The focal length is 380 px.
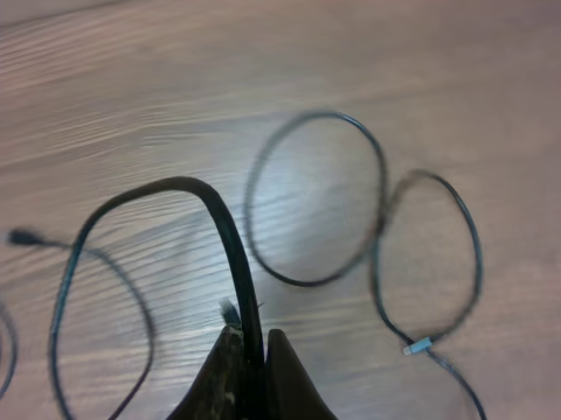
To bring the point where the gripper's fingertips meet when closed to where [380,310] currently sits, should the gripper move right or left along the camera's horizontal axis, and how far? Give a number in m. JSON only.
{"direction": "right", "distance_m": 0.106}

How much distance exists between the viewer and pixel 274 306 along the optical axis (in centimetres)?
38.9

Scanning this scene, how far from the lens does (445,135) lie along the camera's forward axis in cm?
40.8

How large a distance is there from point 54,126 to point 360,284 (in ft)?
1.222

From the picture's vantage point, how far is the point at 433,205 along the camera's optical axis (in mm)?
401

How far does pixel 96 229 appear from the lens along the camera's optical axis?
1.293 ft

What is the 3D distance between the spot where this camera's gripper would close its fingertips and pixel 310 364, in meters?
0.315

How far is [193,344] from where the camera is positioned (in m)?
0.383

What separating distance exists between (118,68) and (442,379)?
0.476 meters

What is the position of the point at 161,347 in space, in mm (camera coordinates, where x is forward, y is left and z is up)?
(383, 122, -141)

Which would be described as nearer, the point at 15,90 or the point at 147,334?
the point at 147,334

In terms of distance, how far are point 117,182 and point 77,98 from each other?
10.8cm

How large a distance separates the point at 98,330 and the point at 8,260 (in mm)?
124

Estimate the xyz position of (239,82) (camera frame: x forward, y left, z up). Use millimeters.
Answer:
(413, 46, 140)

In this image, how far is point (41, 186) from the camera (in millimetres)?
398

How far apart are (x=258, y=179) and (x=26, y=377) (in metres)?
0.317

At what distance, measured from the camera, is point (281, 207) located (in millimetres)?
399

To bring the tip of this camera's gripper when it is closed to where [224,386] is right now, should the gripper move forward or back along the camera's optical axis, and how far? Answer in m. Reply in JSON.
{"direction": "back", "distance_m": 0.032}

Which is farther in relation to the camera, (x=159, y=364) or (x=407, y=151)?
(x=407, y=151)

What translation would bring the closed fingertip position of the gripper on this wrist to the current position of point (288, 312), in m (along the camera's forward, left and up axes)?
(0.293, -0.012, -0.070)

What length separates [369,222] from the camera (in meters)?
0.398

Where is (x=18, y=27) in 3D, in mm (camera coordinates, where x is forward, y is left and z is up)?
(418, 303, 211)

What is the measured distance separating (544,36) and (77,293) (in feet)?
1.876

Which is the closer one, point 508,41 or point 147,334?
point 147,334

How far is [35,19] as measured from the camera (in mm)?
419
